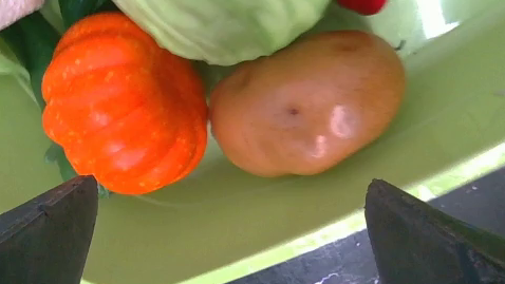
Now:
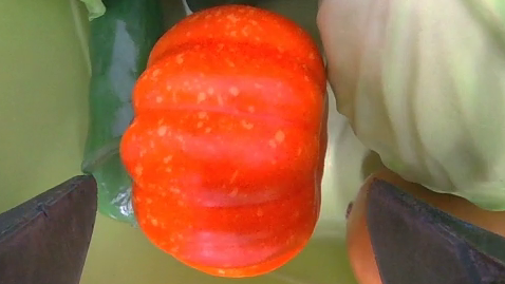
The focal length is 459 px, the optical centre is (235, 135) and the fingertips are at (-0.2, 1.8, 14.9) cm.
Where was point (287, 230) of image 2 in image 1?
[147, 129]
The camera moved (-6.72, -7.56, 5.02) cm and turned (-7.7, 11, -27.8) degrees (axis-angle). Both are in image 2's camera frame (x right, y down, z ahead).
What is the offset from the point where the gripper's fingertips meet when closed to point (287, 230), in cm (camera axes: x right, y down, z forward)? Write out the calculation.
Same point in image 1: (147, 129)
Lens distortion: small
With the camera's turn undone = (147, 129) rotated by (7.7, -11, 27.8) degrees = (82, 1)
Shift in y = 1 - 230 = -229 px
Pixels from centre = 1 - 135 = -134 px
Depth = (focal length * move down - pixels from centre * move ahead) / shift = (459 * (-7.56) - (-134) * 5.02) / (-229) = (-3470.04 - (-672.68)) / (-229) = -2797.36 / (-229) = 12.2 cm
Right of the camera = (x - centre x) * depth / focal length = (287 - 235) * 12.2 / 459 = 1.4 cm
Down from the camera = (y - centre y) * depth / focal length = (230 - 135) * 12.2 / 459 = 2.5 cm
Offset = (right, down, depth) - fingertips = (1.4, 2.5, 12.2) - (-0.2, 1.8, 14.9) = (1.6, 0.7, -2.7) cm
Would closing now pinch that exact spot? maybe
